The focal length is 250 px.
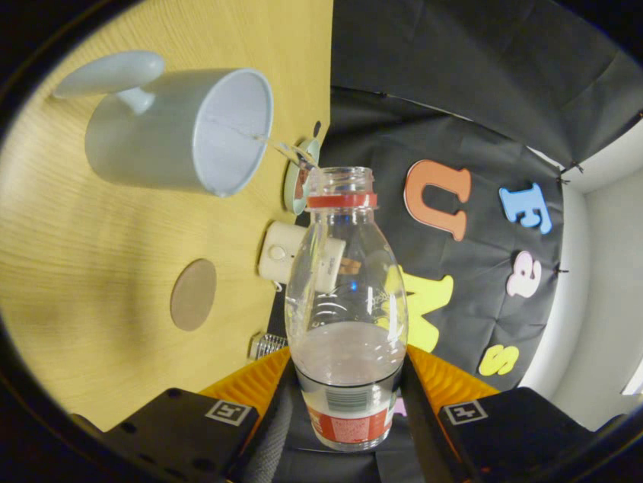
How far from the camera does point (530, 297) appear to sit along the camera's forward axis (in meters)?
0.92

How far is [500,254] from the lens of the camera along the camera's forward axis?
0.91 meters

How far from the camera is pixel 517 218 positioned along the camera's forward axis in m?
0.95

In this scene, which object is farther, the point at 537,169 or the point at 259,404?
the point at 537,169

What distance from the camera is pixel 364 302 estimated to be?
9.7 cm

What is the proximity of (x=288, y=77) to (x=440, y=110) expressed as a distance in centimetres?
93.6

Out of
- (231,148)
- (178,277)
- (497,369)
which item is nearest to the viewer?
(231,148)

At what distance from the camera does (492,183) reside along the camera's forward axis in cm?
94.9

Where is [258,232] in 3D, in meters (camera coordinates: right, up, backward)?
(-0.125, 0.020, -0.481)

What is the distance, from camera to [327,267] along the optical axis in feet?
0.33

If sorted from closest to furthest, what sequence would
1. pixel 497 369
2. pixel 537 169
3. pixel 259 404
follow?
pixel 259 404
pixel 497 369
pixel 537 169

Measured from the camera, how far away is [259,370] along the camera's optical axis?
108mm

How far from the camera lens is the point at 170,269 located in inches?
9.34

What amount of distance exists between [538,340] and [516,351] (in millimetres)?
222

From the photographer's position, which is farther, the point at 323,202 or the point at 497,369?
the point at 497,369

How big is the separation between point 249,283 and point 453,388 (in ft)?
1.54

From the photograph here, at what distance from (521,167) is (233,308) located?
1501 millimetres

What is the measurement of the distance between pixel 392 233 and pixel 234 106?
812mm

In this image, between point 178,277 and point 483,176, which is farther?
point 483,176

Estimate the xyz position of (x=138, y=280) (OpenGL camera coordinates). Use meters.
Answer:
(-0.173, -0.040, -0.184)

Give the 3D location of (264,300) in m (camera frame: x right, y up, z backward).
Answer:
(-0.147, -0.169, -0.605)

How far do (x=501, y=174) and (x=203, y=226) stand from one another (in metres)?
1.29

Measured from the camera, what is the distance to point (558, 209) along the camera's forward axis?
1.00 metres
